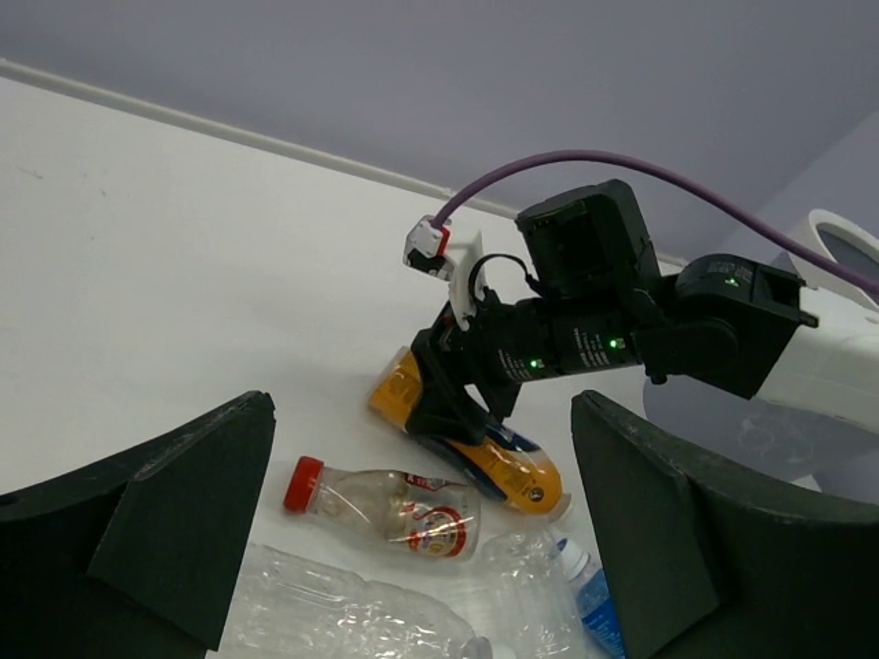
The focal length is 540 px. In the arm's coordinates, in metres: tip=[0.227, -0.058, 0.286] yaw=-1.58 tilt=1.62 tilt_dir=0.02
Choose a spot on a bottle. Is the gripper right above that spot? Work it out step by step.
Bottle: at (407, 511)
Spot straight below the gripper: (240, 629)
Error right in the image ≈ 0.094 m
Error up in the image ≈ 0.083 m
Image right, in the arm's axes = (cos(yaw), sin(yaw)) = (cos(-1.58), sin(-1.58)) = (-0.009, -1.000)
Image up, in the arm's axes = (-sin(yaw), cos(yaw)) = (1.000, -0.009)
Move = error right × image right + error up × image up = 0.094 × (-0.009, -1.000) + 0.083 × (1.000, -0.009) = (0.082, -0.095) m
New position = tip + move = (0.227, -0.058) + (0.082, -0.095) = (0.309, -0.153) m
Length of the move = √(0.082² + (-0.095)²) = 0.125 m
Lined up (within 0.02 m)? 0.125 ≥ 0.02, so no
